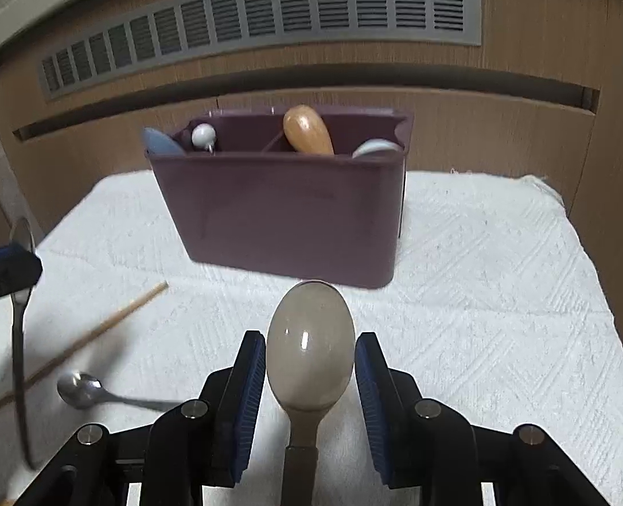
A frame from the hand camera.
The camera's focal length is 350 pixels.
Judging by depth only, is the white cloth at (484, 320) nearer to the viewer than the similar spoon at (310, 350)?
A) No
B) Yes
A)

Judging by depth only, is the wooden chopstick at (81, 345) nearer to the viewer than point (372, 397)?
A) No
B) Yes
A)

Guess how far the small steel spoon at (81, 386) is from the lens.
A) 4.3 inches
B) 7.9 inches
B)

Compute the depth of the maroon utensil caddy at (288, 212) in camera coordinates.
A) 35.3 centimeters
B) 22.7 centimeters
B)

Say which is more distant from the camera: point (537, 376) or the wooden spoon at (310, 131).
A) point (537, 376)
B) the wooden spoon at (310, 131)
B)

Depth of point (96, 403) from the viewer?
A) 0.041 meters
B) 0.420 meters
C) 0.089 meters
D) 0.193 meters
D)

